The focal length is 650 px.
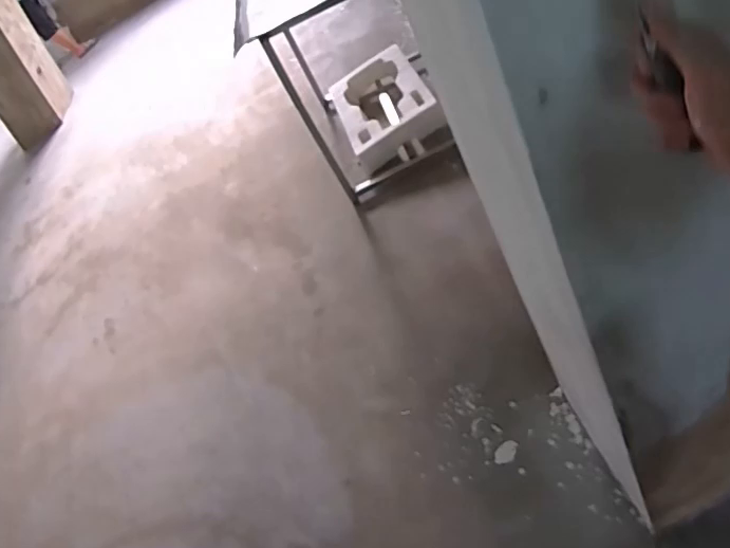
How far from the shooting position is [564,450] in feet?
5.495

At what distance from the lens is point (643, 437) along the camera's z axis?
0.950 meters

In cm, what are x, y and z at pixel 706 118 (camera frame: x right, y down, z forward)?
(20.3, -9.2, 34.4)

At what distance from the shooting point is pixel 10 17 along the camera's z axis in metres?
4.212

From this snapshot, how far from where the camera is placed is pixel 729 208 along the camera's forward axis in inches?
23.61

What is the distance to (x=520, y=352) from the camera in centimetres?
194.6

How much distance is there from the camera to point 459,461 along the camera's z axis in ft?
5.923

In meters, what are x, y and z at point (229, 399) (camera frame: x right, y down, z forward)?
(-0.494, 0.444, 2.251)

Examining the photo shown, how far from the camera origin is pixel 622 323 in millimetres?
688

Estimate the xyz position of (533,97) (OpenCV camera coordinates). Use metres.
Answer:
(0.124, -0.132, 0.463)

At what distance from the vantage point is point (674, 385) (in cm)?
83.6

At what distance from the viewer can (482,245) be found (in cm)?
215.4
